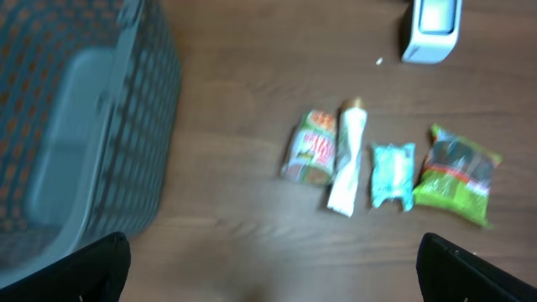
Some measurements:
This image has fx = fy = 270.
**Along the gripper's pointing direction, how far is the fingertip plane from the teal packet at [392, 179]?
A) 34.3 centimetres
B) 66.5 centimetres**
A

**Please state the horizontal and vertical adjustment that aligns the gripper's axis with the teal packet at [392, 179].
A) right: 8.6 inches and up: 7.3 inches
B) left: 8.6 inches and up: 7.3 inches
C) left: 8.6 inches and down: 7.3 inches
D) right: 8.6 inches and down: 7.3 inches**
D

